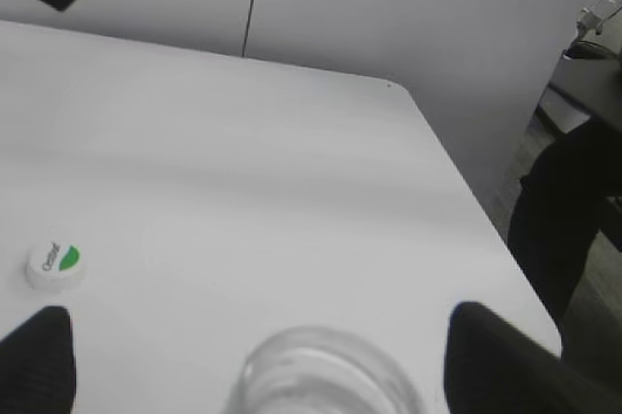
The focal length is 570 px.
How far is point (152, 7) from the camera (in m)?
0.670
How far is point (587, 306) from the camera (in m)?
1.298
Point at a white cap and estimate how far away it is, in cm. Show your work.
Pixel: (56, 266)
Edge pixels: (27, 266), (84, 266)
Span in the image = 84 − 27 = 57 px
Actual span ≈ 3.0 cm
Depth = focal length × actual span ÷ span in the image = 570 × 3.0 ÷ 57 = 30.0 cm
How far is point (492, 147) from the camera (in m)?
0.805
